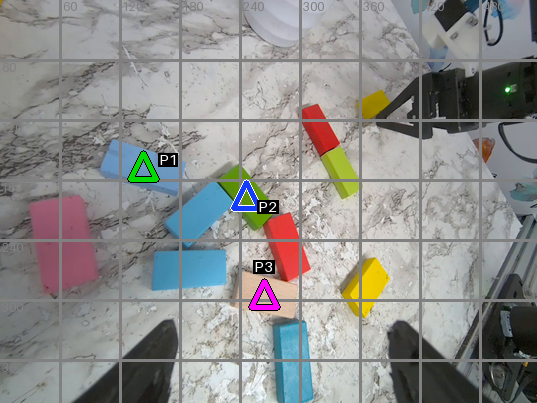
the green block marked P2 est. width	1.3 inches
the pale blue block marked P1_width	1.2 inches
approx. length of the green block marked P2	2.4 inches
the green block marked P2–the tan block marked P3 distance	3.5 inches
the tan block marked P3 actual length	2.4 inches
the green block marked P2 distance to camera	9.6 inches
